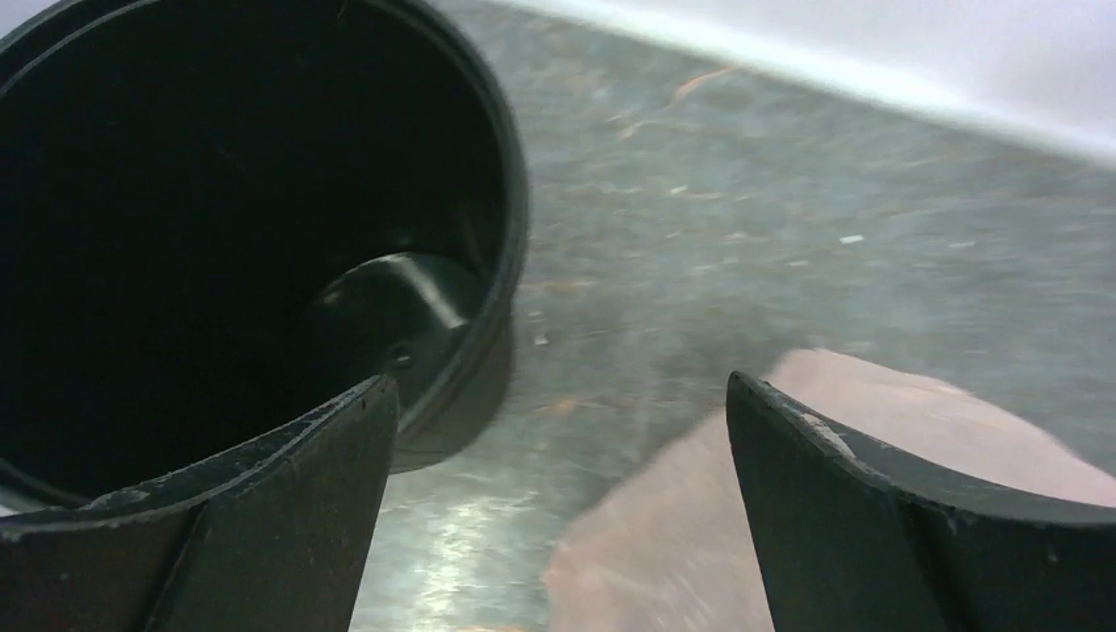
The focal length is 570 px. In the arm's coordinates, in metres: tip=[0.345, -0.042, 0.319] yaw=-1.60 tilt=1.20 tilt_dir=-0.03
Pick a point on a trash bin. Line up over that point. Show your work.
Trash bin: at (265, 171)
Going straight down, the gripper lands at: (562, 467)
Error right in the image ≈ -0.175 m
Error up in the image ≈ 0.160 m
Image right, in the arm's axes = (cos(yaw), sin(yaw)) = (cos(-1.60), sin(-1.60)) = (-0.029, -1.000)
Image up, in the arm's axes = (-sin(yaw), cos(yaw)) = (1.000, -0.029)
Move = error right · image right + error up · image up = -0.175 · (-0.029, -1.000) + 0.160 · (1.000, -0.029) = (0.165, 0.170) m
New position = tip + move = (0.345, -0.042) + (0.165, 0.170) = (0.510, 0.128) m
Distance to move = √(0.165² + 0.170²) = 0.237 m
Lined up to begin with (within 0.02 m)? 0.237 ≥ 0.02, so no
